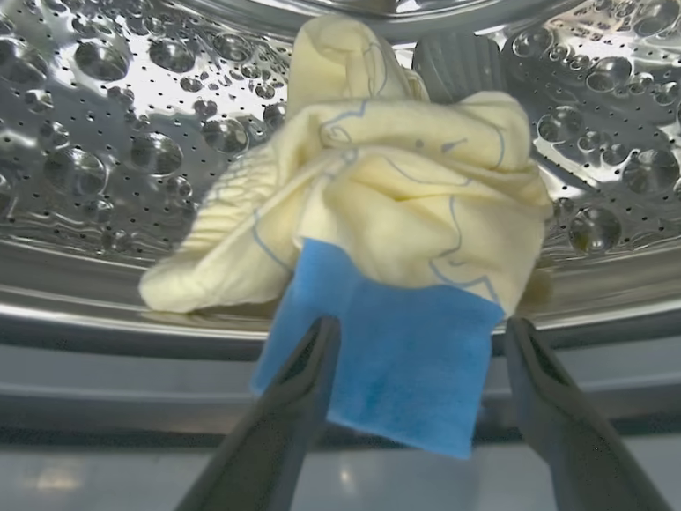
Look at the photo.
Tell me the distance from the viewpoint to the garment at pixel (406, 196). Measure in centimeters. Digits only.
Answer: 13.5
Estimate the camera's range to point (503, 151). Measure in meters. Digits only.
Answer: 0.148
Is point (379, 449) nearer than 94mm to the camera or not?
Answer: No
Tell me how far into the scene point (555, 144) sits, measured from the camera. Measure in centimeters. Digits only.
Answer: 22.1
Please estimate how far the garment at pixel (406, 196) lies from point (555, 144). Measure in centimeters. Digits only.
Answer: 13.6
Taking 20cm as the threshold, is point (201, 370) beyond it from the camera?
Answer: No
